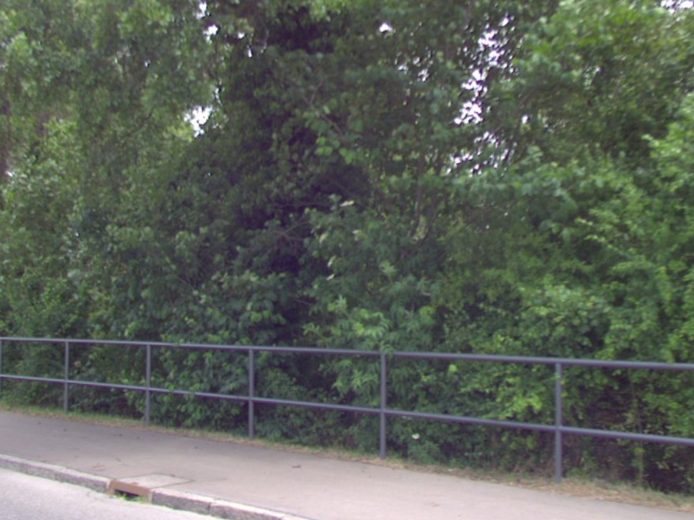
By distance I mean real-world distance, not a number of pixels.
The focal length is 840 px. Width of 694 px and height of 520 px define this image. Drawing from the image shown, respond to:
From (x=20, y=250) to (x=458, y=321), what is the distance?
26.9 ft

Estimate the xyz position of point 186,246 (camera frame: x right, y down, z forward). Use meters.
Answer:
(-2.20, -0.17, 11.38)

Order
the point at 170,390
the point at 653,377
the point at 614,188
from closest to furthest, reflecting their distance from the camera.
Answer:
the point at 653,377, the point at 614,188, the point at 170,390

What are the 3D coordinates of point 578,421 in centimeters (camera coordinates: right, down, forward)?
(214, 147, 794)

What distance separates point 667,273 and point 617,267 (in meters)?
0.83

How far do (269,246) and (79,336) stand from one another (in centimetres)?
479

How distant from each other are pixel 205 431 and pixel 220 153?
5.29 meters

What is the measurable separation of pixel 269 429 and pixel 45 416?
4.23 meters

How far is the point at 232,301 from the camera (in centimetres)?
1128

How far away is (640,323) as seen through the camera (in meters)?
7.66

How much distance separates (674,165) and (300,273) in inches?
234

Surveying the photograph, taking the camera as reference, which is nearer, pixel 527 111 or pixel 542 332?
pixel 542 332

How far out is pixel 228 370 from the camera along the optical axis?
34.1ft

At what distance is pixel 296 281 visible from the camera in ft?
36.2

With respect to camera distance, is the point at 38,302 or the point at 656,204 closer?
the point at 656,204

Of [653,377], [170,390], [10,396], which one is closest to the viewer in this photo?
[653,377]

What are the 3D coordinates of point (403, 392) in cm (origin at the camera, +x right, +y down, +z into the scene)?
(60, 139, 911)

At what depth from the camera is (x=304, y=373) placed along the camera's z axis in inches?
475

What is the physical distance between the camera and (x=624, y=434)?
736 cm

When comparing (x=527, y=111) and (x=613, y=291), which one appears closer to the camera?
(x=613, y=291)

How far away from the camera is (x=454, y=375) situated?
8804 millimetres

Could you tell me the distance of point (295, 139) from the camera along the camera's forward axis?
1246 centimetres

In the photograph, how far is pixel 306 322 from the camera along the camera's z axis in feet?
37.2
